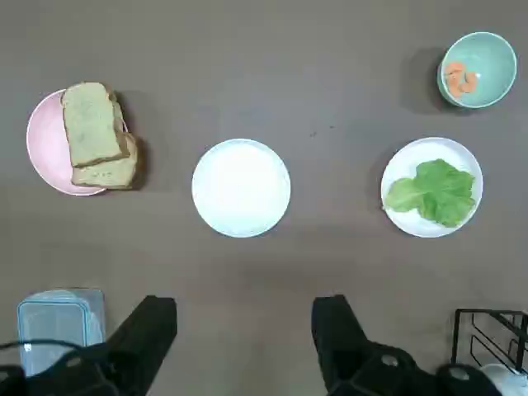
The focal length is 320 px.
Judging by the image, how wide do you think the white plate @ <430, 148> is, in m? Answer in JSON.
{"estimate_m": 0.184}

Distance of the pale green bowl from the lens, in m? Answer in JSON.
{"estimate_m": 0.536}

